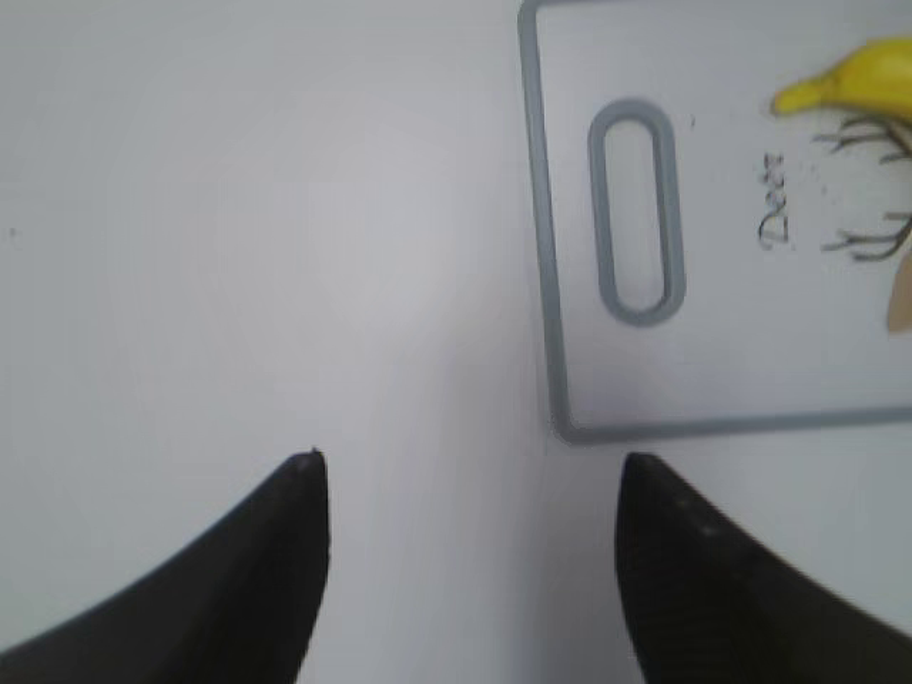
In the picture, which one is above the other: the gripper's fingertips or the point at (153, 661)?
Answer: The gripper's fingertips
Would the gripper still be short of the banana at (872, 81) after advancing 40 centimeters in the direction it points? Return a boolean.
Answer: False
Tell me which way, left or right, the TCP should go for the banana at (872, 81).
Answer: right
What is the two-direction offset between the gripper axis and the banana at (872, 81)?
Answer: 17.6 centimeters right, 6.3 centimeters up
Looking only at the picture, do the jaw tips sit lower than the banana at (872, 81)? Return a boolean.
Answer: True
